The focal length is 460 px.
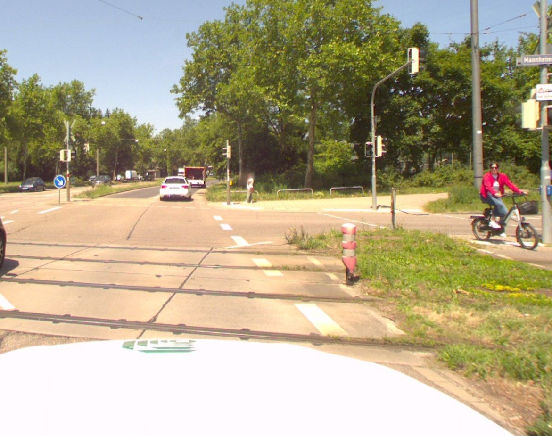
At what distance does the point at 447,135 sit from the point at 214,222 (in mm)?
22345

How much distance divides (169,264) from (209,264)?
2.22 ft

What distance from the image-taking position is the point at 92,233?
36.1 ft

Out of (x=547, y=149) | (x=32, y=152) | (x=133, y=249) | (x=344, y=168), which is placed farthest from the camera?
(x=32, y=152)

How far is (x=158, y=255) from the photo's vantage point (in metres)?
8.43

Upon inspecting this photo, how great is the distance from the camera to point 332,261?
28.0 ft

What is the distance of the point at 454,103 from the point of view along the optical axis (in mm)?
34043

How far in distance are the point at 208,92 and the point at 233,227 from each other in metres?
22.8

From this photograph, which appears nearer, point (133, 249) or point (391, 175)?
point (133, 249)

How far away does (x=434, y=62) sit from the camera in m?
31.3

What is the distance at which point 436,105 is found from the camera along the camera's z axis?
38929 millimetres

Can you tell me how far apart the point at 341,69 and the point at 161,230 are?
58.1 ft

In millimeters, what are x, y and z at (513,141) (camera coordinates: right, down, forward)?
(13620, -4779, 32128)

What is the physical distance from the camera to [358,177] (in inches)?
1313

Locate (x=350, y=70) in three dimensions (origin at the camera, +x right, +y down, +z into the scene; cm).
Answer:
(368, -770, 2542)

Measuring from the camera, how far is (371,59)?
80.6ft

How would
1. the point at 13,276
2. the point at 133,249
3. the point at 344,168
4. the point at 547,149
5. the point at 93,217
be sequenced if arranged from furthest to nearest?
the point at 344,168 > the point at 547,149 > the point at 93,217 > the point at 133,249 > the point at 13,276

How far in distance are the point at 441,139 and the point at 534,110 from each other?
20.1ft

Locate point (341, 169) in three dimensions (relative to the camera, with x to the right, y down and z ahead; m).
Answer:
(4.22, -3.45, 34.72)

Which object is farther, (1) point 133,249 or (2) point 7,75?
(2) point 7,75

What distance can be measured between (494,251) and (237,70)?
26175 millimetres

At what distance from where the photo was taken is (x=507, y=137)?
32.1m

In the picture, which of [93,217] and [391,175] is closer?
[93,217]
